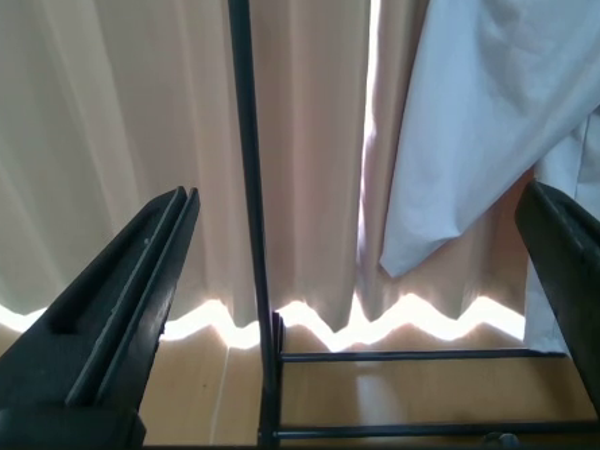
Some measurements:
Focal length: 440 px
Question: Quick one: depth of the spot at pixel (54, 54) in mm? Use a full sentence.
Answer: From the viewpoint of this photo, the spot at pixel (54, 54) is 694 mm away.

Question: Depth to the spot at pixel (219, 113), please. (Unit: mm) Use a full sentence.
Answer: The distance between the camera and the spot at pixel (219, 113) comes out to 693 mm.

Question: Which one is less deep in the scene, the spot at pixel (359, 155) or the spot at pixel (349, 332)? Use a full sentence.
Answer: Between the spot at pixel (359, 155) and the spot at pixel (349, 332), the one that comes first in depth is the spot at pixel (359, 155).

Question: Between the spot at pixel (341, 245) and the spot at pixel (256, 22), which is further from where the shot was taken? Use a full sentence.
Answer: Seen from the camera, of the spot at pixel (256, 22) and the spot at pixel (341, 245) the further one is the spot at pixel (341, 245).

Question: what is distance of the spot at pixel (35, 263) to the camera
(Unit: mm) Use a full sentence.
Answer: The distance between the camera and the spot at pixel (35, 263) comes out to 955 mm.

